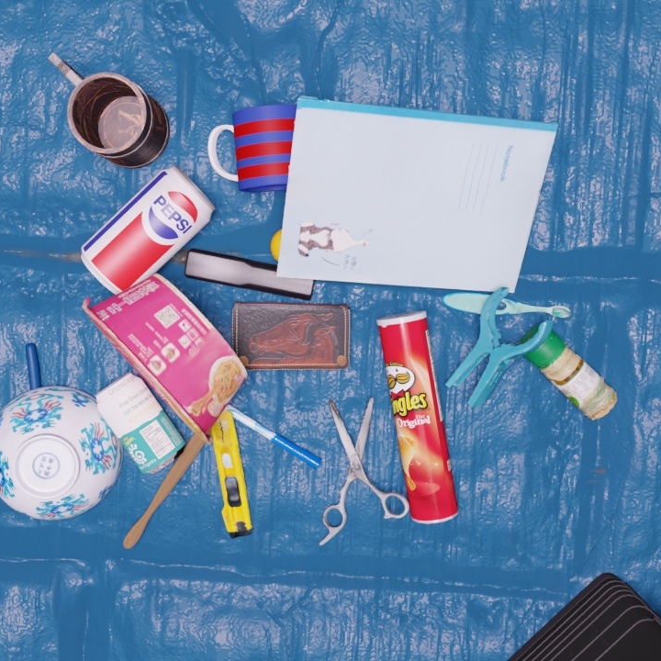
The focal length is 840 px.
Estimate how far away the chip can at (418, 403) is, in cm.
87.6
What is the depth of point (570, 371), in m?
0.851
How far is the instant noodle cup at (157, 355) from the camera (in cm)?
82.7
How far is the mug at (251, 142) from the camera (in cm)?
85.1
